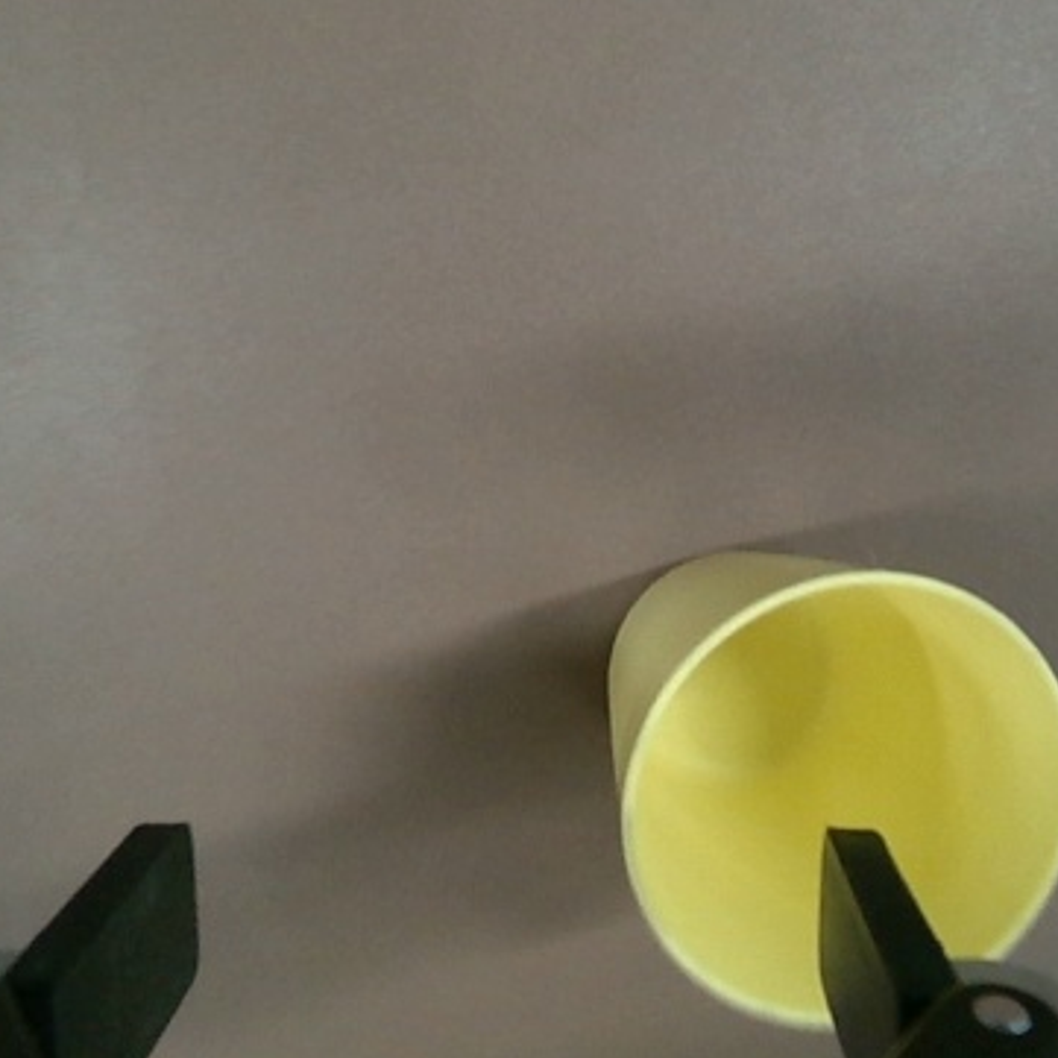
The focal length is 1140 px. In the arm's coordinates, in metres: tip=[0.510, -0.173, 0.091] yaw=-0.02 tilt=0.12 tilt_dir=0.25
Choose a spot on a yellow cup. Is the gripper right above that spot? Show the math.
Yellow cup: pixel (792, 696)
Spot straight below the gripper: (483, 723)
Offset right in the image ≈ 0.072 m
Offset up in the image ≈ 0.003 m
Image right, in the arm's axes = (cos(yaw), sin(yaw)) = (cos(-0.02), sin(-0.02)) = (1.000, -0.020)
Image up, in the arm's axes = (-sin(yaw), cos(yaw)) = (0.020, 1.000)
Move = offset right × image right + offset up × image up = 0.072 × (1.000, -0.020) + 0.003 × (0.020, 1.000) = (0.072, 0.002) m
Target = tip + move = (0.510, -0.173) + (0.072, 0.002) = (0.582, -0.171) m
Distance to move = √(0.072² + 0.002²) = 0.072 m
Lined up (within 0.02 m)? 0.072 ≥ 0.02, so no
